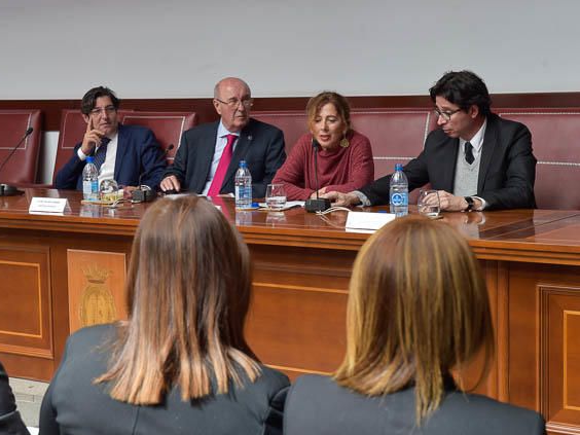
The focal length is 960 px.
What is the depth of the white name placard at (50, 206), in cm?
364.1
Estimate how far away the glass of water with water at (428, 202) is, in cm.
333.2
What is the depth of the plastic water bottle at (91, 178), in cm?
402.7
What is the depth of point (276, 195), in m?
3.65
